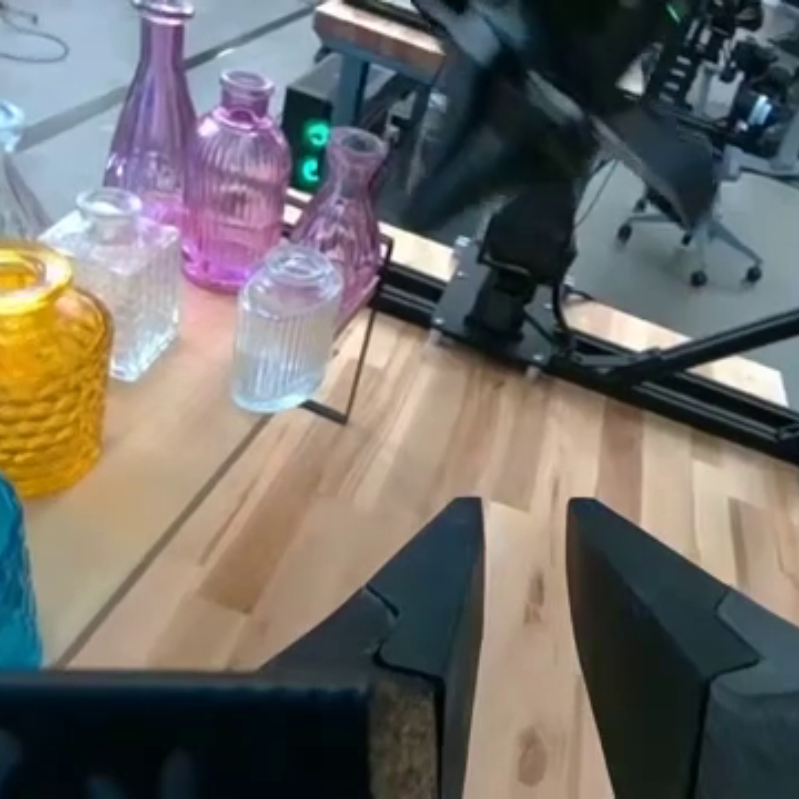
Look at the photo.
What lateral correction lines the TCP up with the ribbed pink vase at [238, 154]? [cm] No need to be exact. Something like 14 centimetres to the left.
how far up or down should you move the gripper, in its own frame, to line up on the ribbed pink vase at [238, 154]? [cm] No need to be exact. You'd move 5 centimetres up.
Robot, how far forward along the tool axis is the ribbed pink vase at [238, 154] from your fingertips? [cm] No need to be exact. 34 centimetres from the fingertips.
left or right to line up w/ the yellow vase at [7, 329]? Left, judging by the image.
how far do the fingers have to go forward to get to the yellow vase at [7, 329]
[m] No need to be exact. It's 0.16 metres.
